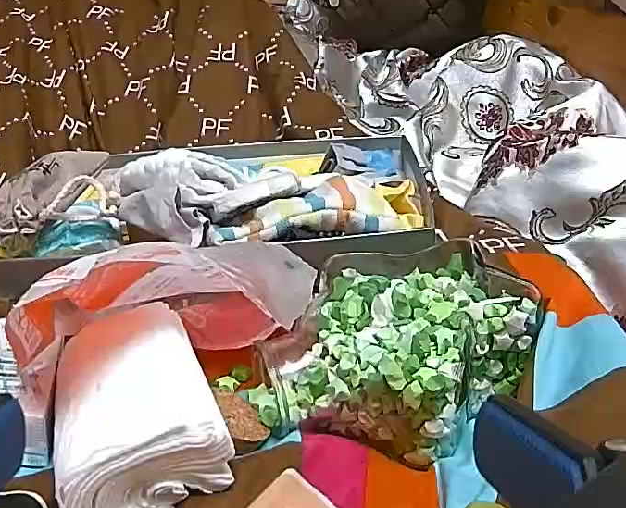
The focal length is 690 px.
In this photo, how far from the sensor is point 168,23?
3.571 ft

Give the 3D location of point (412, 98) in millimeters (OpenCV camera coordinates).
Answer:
(149, -230, 997)

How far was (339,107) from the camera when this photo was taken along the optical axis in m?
1.043

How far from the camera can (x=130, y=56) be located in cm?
102.4

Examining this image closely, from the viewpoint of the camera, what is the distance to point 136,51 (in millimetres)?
1033

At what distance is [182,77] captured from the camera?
3.361 ft

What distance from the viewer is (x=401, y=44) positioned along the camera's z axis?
1.142 meters

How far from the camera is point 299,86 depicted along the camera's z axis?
1023 mm

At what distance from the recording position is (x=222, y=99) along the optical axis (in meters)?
1.000

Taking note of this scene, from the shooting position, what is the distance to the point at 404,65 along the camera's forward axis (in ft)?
3.455
